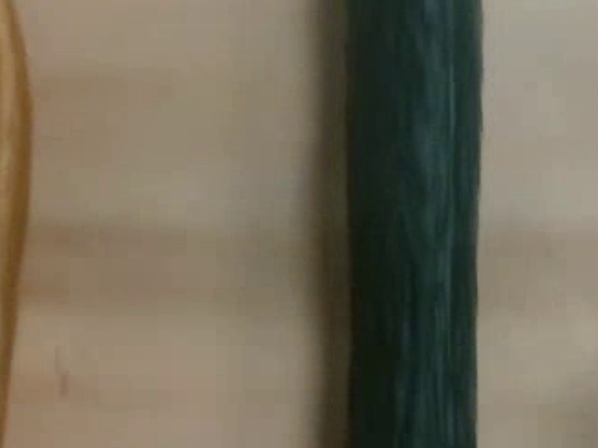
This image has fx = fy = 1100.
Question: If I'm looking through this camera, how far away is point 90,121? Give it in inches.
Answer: 13.9 in.

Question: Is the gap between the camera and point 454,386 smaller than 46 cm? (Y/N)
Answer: Y.

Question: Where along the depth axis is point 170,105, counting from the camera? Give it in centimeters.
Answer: 35.1 cm.

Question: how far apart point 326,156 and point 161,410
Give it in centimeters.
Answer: 9.3 cm.

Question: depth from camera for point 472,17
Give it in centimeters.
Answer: 31.9 cm.

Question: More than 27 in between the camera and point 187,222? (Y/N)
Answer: N.

